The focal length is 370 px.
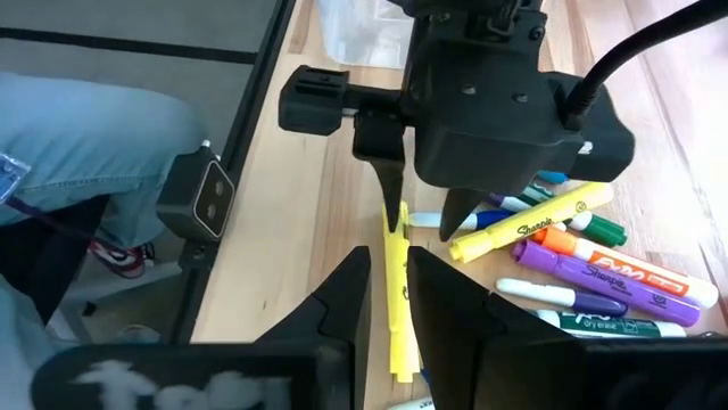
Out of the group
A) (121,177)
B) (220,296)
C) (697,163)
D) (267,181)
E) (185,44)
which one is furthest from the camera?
(185,44)

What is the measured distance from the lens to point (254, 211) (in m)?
0.283

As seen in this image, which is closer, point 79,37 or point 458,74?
point 458,74

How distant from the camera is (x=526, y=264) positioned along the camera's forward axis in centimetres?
26.2

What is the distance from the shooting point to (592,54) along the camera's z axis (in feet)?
1.242

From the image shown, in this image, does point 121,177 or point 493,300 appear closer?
point 493,300

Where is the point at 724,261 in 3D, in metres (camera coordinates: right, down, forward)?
(0.272, 0.045, 0.276)

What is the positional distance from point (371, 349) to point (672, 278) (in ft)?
0.692

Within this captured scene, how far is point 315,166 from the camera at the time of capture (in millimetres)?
304

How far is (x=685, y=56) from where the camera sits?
38.2cm

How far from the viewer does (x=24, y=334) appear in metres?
0.389

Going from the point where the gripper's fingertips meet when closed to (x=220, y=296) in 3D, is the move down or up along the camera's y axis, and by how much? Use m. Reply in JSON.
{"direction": "down", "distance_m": 0.046}

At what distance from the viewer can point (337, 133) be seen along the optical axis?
321 mm

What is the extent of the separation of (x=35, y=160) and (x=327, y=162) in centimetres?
41.4

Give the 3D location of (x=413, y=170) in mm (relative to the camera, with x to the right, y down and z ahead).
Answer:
(42, -26, 306)

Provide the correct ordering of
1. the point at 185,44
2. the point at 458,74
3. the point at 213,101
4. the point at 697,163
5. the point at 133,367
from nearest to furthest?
the point at 133,367, the point at 458,74, the point at 697,163, the point at 213,101, the point at 185,44

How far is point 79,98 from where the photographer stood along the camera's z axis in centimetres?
47.9

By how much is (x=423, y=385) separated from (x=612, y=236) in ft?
0.573

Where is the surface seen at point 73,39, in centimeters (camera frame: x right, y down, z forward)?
(-122.4, -68.7, 155.2)

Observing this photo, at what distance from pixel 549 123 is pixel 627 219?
21.6 centimetres

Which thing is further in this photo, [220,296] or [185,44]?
[185,44]

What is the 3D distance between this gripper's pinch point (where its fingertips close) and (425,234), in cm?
17.4

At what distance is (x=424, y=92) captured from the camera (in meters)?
0.140

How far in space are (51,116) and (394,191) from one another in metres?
0.491

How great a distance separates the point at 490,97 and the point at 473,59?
2.1 cm

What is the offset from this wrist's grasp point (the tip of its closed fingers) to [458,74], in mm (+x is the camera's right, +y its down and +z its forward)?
(27, -68, 34)

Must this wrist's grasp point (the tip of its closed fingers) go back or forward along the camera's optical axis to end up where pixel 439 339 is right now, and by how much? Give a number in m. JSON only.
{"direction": "back", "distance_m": 0.029}
